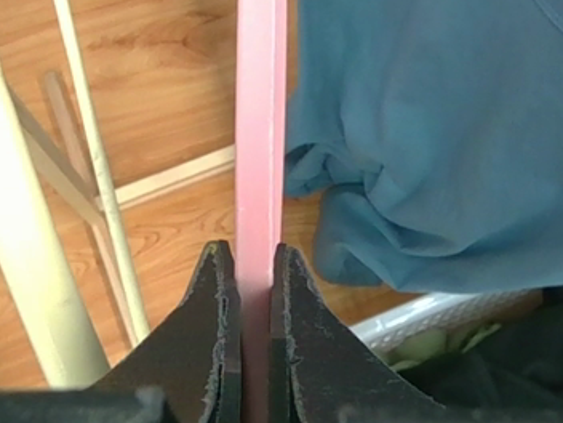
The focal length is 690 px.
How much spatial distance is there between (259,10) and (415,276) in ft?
1.359

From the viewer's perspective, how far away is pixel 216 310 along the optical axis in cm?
10.0

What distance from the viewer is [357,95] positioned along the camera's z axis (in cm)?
47.4

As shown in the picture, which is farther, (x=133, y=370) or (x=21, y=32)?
(x=21, y=32)

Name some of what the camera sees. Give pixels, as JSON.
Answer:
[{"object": "bare pink hanger", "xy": [261, 20]}]

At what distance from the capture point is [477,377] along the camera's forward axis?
456mm

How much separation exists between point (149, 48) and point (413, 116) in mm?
302

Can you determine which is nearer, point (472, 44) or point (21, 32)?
point (472, 44)

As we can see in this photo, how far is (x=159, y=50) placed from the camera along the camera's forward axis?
0.638 m

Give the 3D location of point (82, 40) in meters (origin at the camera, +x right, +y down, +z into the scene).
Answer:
(-0.187, -0.160, 0.634)

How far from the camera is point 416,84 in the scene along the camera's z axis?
418 millimetres

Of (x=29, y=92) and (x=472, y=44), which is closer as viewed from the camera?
(x=472, y=44)

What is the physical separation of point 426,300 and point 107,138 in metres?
0.312

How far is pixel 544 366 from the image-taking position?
47.1 centimetres

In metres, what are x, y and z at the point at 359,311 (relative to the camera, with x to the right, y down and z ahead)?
(0.066, 0.085, 0.600)

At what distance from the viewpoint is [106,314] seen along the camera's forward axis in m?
0.583

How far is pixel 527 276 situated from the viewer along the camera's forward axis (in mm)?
398

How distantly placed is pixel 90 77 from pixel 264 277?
21.93 inches
